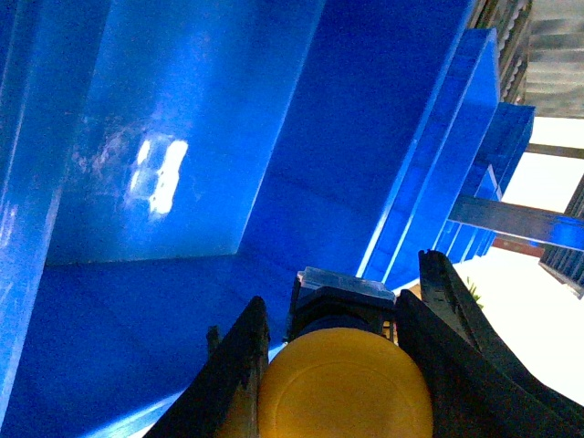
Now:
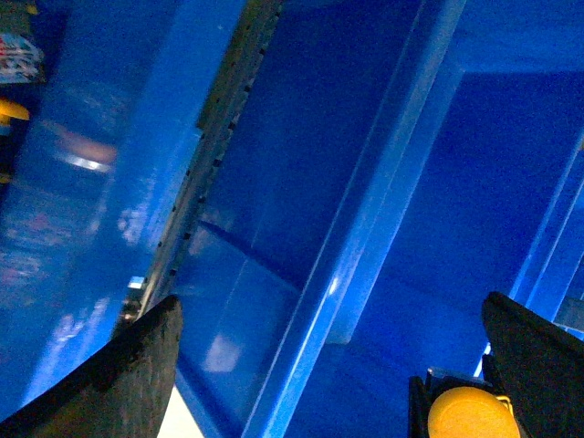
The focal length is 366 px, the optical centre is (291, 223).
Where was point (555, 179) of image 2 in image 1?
[444, 52]
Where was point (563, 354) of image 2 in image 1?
on the gripper
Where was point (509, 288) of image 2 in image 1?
[391, 182]
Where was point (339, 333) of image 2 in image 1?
[224, 243]
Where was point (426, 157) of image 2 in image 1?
[312, 34]
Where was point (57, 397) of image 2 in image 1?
on the gripper
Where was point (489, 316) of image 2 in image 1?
on the gripper
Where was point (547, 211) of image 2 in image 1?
[434, 90]
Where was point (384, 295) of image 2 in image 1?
[271, 199]
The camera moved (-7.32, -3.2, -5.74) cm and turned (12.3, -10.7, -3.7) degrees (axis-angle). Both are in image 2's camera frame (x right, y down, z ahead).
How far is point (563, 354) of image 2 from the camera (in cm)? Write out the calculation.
In image 1: it moves with the camera, so can't triangulate
Estimated depth ≈ 7.4 cm
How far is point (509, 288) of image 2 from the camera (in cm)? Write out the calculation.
In image 1: (391, 182)
Lens distortion: small
Without the rotation = (391, 182) rotated by (-12.3, 10.7, 3.7) degrees = (470, 270)
Disparity in x = 470 − 509 = -39 px
Pixels from centre = 470 − 291 = 179 px
Depth = (focal length × move right − pixels from centre × move ahead) / disparity = (366 × (-7.32) − 179 × (-5.74)) / (-39) = (-2679.12 − (-1027.46)) / (-39) = -1651.66 / (-39) = 42.4 cm
